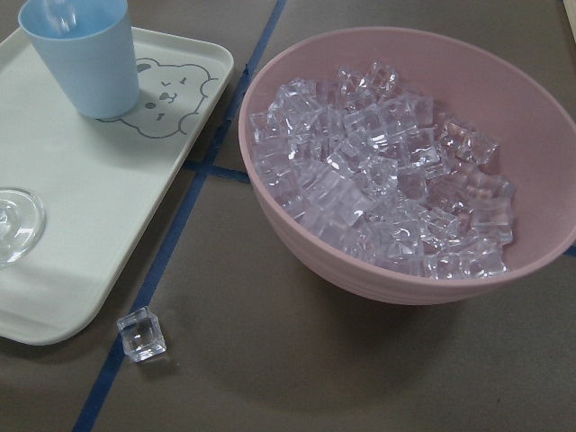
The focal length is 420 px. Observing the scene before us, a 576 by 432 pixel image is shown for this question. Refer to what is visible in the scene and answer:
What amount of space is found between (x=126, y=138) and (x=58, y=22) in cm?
10.3

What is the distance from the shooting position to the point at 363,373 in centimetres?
25.6

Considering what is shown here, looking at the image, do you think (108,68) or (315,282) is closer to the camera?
(315,282)

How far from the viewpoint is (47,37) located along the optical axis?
12.72 inches

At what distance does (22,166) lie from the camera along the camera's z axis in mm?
331

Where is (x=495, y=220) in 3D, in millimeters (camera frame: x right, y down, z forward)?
(128, 2, 258)

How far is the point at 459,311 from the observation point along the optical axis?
0.282 metres

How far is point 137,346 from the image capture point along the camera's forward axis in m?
0.247

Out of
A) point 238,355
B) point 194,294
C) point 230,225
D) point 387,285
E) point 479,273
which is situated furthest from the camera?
point 230,225

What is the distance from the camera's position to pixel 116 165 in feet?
1.105

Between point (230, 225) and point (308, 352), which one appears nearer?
point (308, 352)

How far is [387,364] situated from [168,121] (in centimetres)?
26.6

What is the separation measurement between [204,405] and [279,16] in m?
0.407

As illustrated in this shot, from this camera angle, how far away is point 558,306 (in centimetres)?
28.8

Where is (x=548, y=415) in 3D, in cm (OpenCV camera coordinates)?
(15.5, 11.8, 24.8)

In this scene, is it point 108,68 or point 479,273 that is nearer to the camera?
point 479,273

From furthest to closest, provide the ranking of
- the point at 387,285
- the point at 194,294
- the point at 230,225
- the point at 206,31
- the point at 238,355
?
the point at 206,31 → the point at 230,225 → the point at 194,294 → the point at 238,355 → the point at 387,285

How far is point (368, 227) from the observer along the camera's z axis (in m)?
0.239

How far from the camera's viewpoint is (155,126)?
0.364 meters

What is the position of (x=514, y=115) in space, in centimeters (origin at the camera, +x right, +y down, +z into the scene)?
(15.5, -7.1, 28.7)

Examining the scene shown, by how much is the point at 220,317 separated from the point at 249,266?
41mm

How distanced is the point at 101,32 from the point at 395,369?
30.6cm

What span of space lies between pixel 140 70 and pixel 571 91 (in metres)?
0.432
